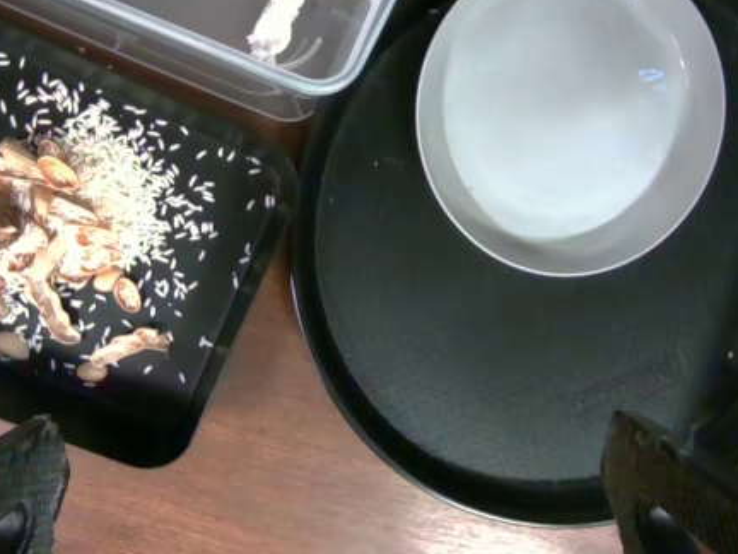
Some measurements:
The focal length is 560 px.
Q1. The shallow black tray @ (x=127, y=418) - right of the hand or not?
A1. No

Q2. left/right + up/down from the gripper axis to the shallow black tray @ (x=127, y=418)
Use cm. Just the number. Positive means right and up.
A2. (-12.5, -16.0)

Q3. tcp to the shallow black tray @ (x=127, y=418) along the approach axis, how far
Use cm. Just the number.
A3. 17.6

